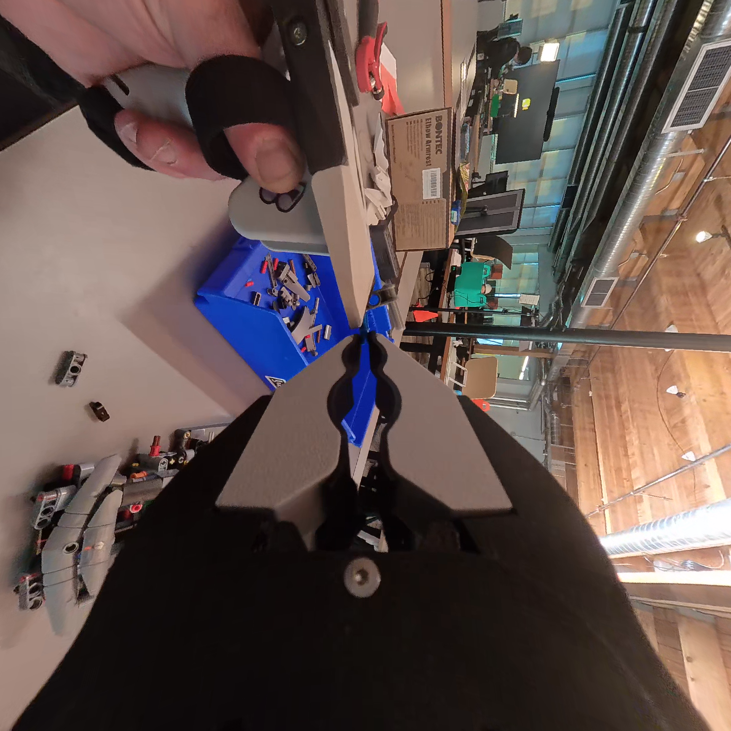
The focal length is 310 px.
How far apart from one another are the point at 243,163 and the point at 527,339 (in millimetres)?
1080

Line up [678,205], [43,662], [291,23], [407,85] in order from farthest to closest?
[678,205] → [407,85] → [43,662] → [291,23]

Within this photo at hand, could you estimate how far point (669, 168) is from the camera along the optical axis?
403.7cm

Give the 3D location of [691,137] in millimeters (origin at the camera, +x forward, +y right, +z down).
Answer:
(3595, 3827, -2671)

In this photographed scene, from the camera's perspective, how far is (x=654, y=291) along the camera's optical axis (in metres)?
4.685

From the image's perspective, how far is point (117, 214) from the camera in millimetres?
222

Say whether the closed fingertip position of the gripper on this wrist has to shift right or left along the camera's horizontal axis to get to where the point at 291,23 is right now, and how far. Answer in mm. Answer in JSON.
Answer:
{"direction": "left", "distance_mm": 24}

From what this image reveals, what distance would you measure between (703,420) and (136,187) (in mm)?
4504

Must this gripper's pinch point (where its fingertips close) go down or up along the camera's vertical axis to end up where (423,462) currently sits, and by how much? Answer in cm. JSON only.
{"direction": "down", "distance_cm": 3.8}

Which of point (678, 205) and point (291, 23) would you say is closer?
point (291, 23)

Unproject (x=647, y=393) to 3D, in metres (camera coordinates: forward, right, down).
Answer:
(4.382, 4.028, 0.394)

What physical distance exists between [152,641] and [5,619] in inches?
10.50

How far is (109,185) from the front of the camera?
0.216 metres

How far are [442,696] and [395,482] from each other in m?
0.035

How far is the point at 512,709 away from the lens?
3.8cm

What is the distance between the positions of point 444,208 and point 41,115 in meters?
0.708

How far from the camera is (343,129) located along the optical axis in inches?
4.47

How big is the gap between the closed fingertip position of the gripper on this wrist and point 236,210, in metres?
0.081

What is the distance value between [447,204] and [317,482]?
80.4 cm

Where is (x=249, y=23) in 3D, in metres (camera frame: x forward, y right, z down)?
(0.110, -0.042, -0.122)

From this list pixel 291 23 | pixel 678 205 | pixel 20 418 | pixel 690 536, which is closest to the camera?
pixel 291 23

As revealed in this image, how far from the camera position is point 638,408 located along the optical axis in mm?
4346

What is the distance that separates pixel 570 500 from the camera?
0.215ft

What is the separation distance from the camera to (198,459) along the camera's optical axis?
73 mm

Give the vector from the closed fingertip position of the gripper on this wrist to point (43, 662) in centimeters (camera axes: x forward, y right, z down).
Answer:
(5.5, -21.8, 21.5)

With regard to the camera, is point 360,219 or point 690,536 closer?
point 360,219

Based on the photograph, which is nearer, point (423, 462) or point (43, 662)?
point (423, 462)
